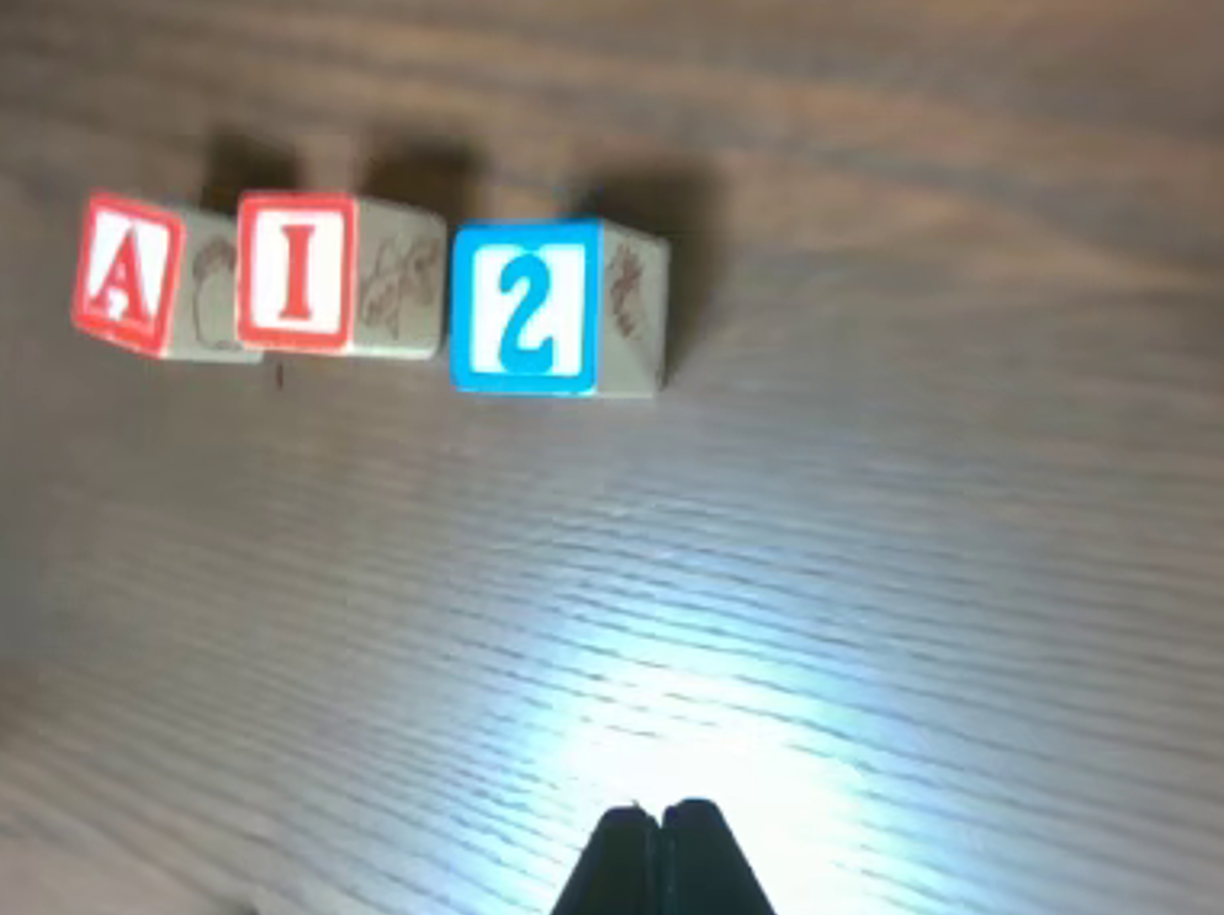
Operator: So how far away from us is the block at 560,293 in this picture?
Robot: The block at 560,293 sits about 181 mm away.
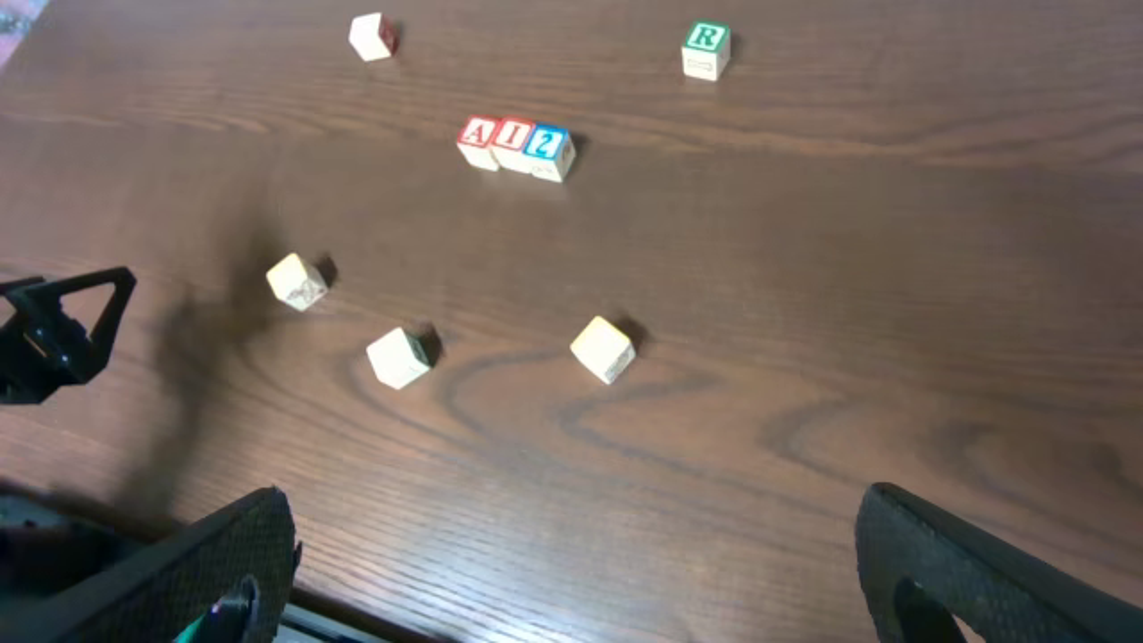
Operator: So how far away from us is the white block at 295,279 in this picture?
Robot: The white block at 295,279 sits about 470 mm away.
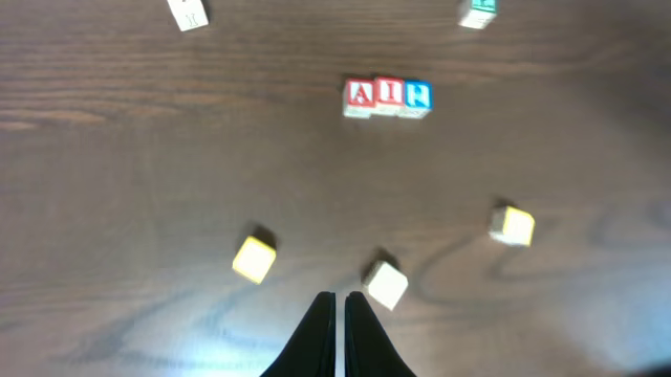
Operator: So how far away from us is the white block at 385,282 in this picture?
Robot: The white block at 385,282 sits about 328 mm away.
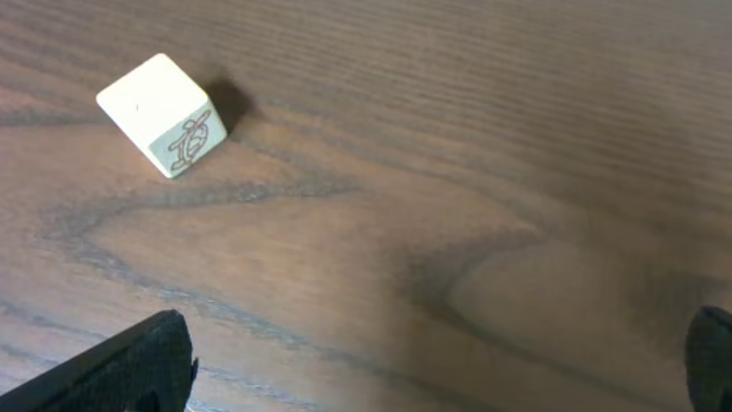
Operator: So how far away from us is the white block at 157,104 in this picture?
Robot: The white block at 157,104 sits about 186 mm away.
